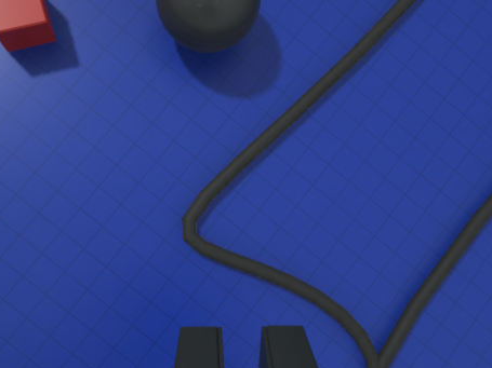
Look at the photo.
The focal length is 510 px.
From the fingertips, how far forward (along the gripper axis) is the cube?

0.108 m.

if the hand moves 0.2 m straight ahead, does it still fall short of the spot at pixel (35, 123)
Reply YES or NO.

NO.

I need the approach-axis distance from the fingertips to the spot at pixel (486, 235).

0.092 m.

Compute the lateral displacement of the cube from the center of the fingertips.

0.073 m left.

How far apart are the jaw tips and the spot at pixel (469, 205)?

0.149 m.

